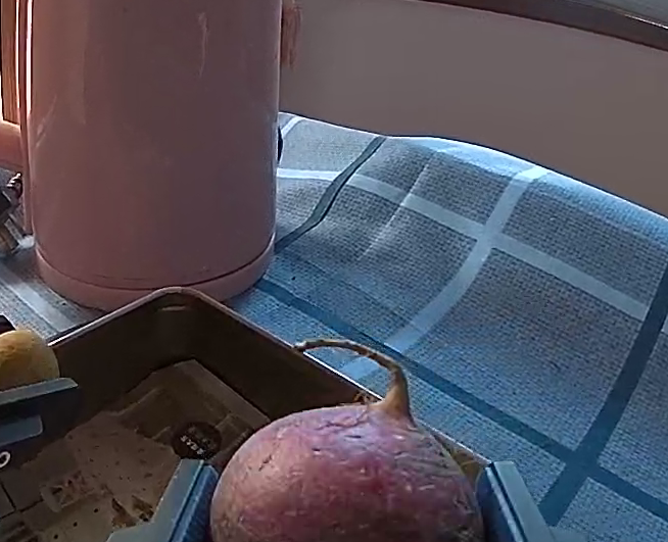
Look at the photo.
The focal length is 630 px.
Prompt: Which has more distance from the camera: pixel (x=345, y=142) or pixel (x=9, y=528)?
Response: pixel (x=345, y=142)

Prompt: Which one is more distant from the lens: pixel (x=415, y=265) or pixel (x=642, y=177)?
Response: pixel (x=642, y=177)

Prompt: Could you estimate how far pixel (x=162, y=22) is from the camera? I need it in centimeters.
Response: 24.7

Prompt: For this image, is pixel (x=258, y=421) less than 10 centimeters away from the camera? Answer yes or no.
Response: No.

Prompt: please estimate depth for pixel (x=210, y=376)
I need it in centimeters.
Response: 25.2

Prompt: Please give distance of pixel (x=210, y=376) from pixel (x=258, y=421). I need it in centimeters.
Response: 2.9

